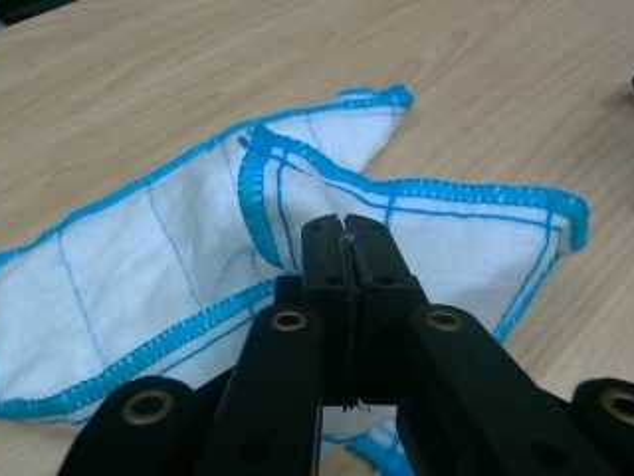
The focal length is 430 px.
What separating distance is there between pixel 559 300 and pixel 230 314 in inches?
5.31

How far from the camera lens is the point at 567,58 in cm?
27.9

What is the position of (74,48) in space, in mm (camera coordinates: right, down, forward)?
(-178, -139, 306)

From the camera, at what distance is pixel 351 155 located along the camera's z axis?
22.4 cm

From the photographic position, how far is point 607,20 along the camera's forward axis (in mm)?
304

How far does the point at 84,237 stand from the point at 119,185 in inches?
1.52

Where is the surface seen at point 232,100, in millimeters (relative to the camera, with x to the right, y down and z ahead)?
(-52, -85, 264)

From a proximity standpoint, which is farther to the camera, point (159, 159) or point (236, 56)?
point (236, 56)

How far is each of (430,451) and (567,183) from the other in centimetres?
19.4

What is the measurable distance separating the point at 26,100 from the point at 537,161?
0.312 metres

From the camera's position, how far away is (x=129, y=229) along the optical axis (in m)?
0.200

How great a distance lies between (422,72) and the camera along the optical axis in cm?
27.5

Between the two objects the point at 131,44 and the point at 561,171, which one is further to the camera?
the point at 131,44

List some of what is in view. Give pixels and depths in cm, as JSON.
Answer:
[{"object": "cloth", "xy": [127, 268], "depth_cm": 18.7}]

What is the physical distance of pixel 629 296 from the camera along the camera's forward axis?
7.12 inches

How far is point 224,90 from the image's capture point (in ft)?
0.888

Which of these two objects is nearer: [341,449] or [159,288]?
[341,449]

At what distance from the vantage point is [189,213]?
19.6cm
